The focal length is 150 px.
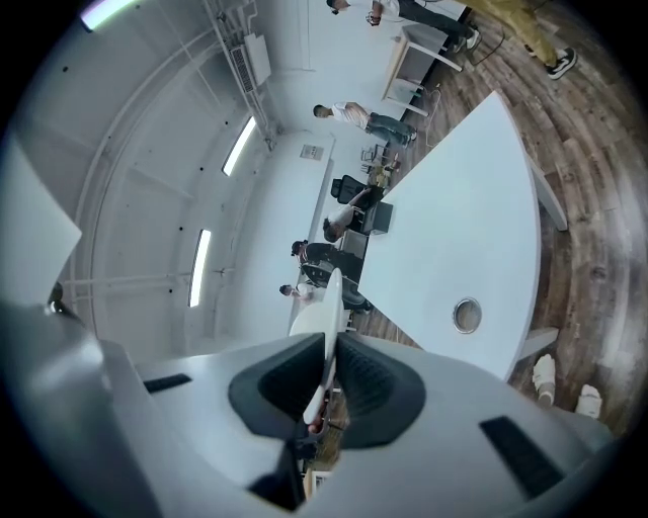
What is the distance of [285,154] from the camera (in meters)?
3.313

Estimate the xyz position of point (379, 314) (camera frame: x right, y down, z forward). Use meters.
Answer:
(0.749, 0.828, 2.117)

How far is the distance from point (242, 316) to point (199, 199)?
8.118 feet

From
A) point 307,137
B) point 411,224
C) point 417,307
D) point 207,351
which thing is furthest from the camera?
point 307,137

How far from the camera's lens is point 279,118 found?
3.015m

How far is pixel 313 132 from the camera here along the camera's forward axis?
3395 mm

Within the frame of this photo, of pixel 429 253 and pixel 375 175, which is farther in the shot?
pixel 375 175

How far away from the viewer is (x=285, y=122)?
3154 mm

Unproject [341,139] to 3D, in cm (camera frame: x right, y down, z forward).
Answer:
(36.0, -318.1, 348.4)

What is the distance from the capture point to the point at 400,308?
17.11 inches

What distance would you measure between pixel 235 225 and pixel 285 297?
1.845m

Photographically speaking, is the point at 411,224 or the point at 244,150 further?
the point at 244,150

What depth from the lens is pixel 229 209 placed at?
9.018 feet

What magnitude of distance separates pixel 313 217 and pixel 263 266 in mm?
1500

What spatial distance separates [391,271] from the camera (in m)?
0.562

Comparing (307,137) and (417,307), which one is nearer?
(417,307)

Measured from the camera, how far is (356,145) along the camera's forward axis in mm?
3418

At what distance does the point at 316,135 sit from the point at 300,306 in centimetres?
427.1

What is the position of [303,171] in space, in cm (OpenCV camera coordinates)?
(-58.5, -203.2, 329.0)

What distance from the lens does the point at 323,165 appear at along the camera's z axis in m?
3.327

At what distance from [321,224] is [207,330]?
11.080 feet

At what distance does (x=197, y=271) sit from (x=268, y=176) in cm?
261.7

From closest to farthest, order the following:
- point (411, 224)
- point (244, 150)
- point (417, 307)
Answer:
point (417, 307), point (411, 224), point (244, 150)
